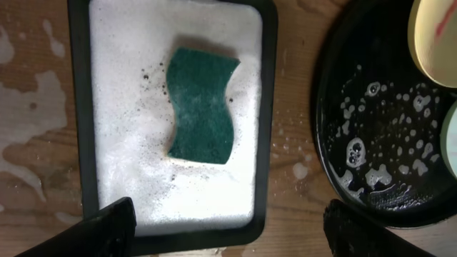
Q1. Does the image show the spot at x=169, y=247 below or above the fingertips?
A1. The spot at x=169, y=247 appears below the fingertips in the image.

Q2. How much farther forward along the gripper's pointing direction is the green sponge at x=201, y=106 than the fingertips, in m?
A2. 0.150 meters in the pointing direction.

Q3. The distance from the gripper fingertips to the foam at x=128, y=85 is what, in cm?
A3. Something like 18.8 centimeters.

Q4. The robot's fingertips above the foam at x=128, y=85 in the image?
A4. No.

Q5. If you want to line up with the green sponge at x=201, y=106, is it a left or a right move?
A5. From what I can see, left.

